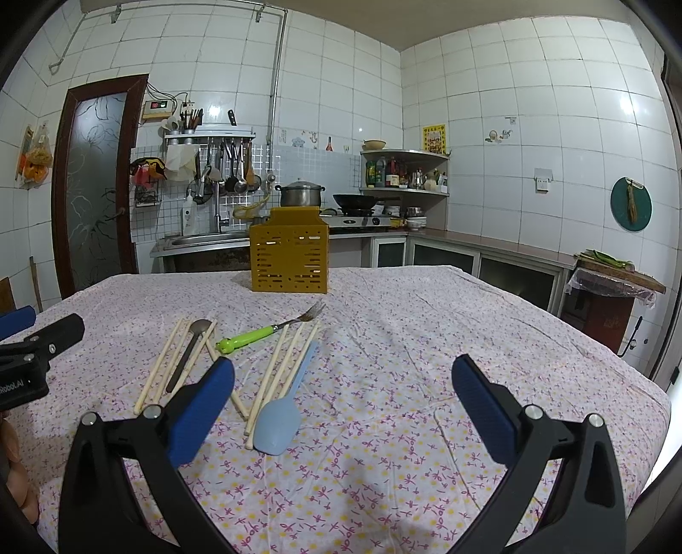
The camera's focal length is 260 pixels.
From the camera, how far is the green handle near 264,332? Its depth is about 32.7 centimetres.
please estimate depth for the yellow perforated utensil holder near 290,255 Maybe 48.7 centimetres.
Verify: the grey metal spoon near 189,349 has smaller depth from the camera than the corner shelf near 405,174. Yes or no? Yes.
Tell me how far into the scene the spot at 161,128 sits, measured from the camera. The camera is 113.2 centimetres from the spot at 161,128.
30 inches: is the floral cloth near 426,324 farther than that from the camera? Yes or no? No.
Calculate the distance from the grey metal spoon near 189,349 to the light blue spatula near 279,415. approx 16.9 centimetres
